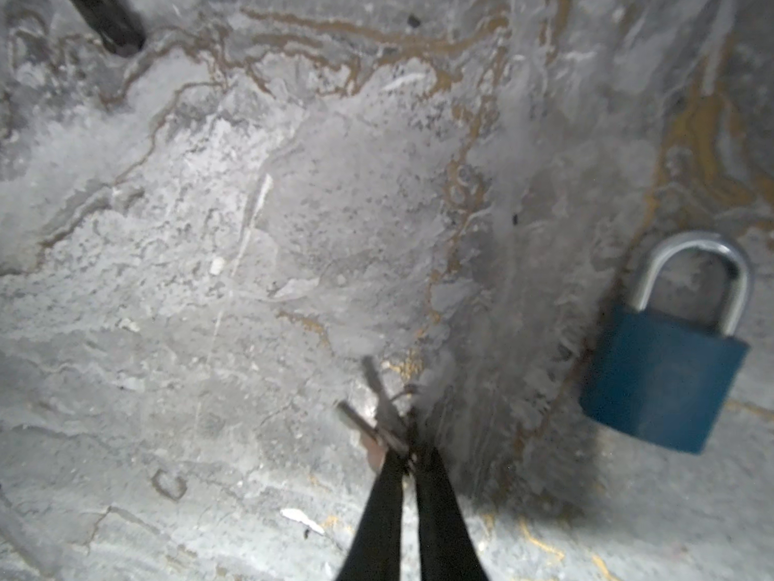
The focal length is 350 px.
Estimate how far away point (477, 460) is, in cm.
9.4
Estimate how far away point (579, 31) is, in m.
0.074
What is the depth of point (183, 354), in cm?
11.1
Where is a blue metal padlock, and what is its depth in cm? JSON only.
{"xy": [664, 370], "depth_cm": 7.0}
